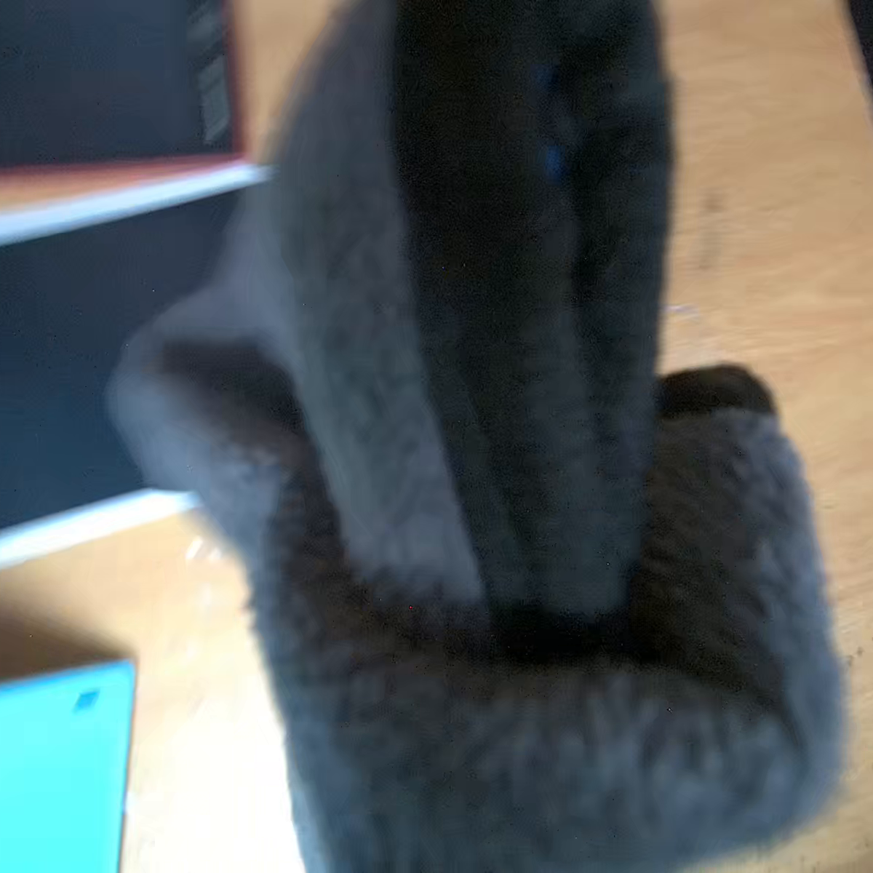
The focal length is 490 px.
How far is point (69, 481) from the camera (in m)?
0.239
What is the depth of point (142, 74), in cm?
25.7
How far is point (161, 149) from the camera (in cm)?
25.5
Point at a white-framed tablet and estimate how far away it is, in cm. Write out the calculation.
Location: (5, 304)
Opposite edges: (54, 203), (114, 531)
Size in pixels = sqrt((114 - 54)**2 + (531 - 203)**2) = 333 px
Real size ~ 15.8 cm
Depth = focal length * real size / size in pixels = 490 * 15.8 / 333 = 23.2 cm
